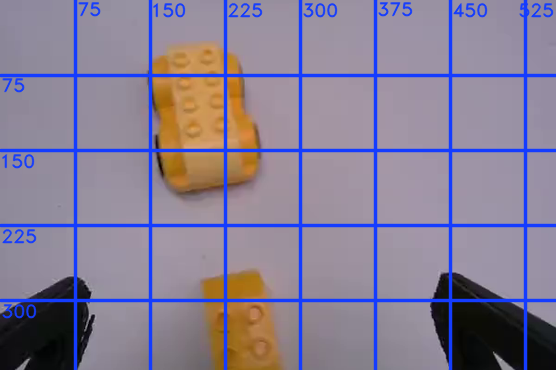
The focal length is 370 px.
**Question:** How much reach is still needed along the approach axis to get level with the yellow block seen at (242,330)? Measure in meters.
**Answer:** 0.053 m ahead.

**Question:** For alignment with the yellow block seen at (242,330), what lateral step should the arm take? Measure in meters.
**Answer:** I'd say 0.010 m left.

